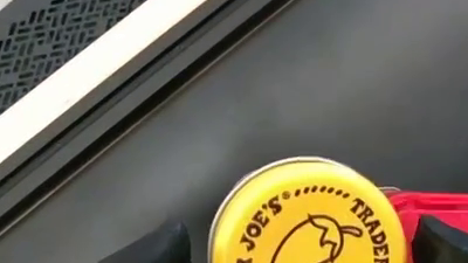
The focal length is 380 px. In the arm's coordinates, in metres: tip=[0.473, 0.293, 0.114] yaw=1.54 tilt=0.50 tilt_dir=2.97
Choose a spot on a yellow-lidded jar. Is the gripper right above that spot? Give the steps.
Yellow-lidded jar: at (307, 244)
Going straight down, the gripper lands at: (300, 236)
Offset right in the image ~ -0.002 m
Offset up in the image ~ -0.001 m
Image right, in the arm's axes = (cos(yaw), sin(yaw)) = (cos(1.54), sin(1.54)) = (0.031, 1.000)
Image up, in the arm's axes = (-sin(yaw), cos(yaw)) = (-1.000, 0.031)
Move = offset right * image right + offset up * image up = -0.002 * (0.031, 1.000) + (-0.001) * (-1.000, 0.031) = (0.001, -0.002) m
Goal = tip + move = (0.473, 0.293) + (0.001, -0.002) = (0.474, 0.291) m
Length of the move = sqrt(0.001**2 + (-0.002)**2) = 0.002 m
Lined up (within 0.02 m)? 0.002 < 0.02, so yes
